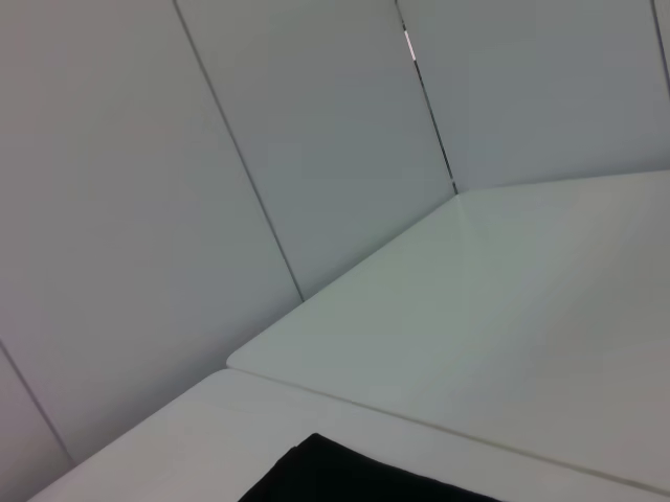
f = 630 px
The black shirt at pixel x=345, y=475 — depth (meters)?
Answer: 0.546 m
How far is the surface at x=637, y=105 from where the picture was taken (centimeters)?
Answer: 90.8 cm
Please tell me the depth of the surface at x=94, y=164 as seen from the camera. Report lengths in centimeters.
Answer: 83.0 cm
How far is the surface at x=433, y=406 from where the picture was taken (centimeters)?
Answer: 60.1 cm
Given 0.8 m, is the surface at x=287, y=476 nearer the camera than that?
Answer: yes
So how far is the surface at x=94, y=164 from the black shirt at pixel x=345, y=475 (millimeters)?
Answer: 528 mm
